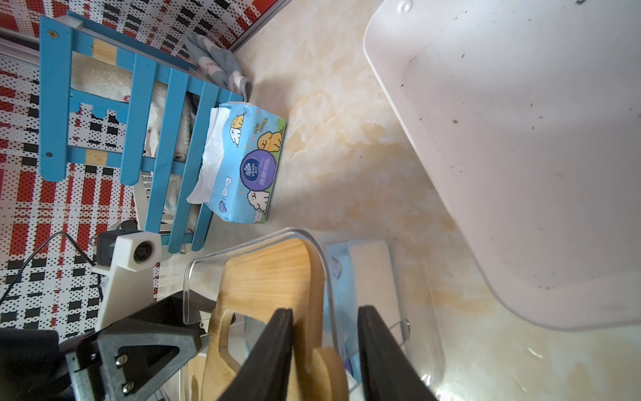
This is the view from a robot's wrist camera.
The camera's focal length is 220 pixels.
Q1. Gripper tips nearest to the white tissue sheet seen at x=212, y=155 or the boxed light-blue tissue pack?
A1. the boxed light-blue tissue pack

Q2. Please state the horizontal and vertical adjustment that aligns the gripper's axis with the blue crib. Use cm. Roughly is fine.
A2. left 26cm; up 12cm

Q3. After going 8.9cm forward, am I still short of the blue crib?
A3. yes

